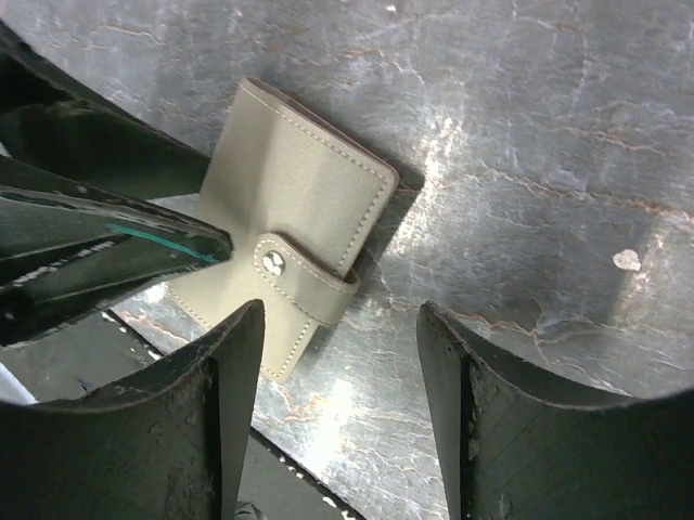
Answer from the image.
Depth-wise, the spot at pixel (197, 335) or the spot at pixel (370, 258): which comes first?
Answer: the spot at pixel (370, 258)
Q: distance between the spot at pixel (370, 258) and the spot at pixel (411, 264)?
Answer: about 1.7 centimeters
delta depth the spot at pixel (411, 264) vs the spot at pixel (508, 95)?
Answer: about 2.6 centimeters
